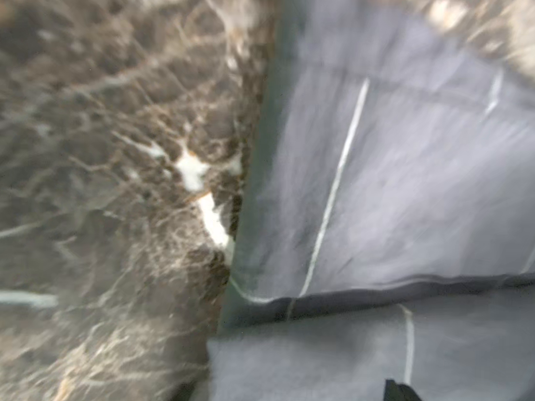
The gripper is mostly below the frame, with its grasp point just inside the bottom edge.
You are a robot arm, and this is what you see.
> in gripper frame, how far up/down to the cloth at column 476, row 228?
Up 0.033 m.
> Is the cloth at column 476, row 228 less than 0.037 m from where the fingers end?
No.
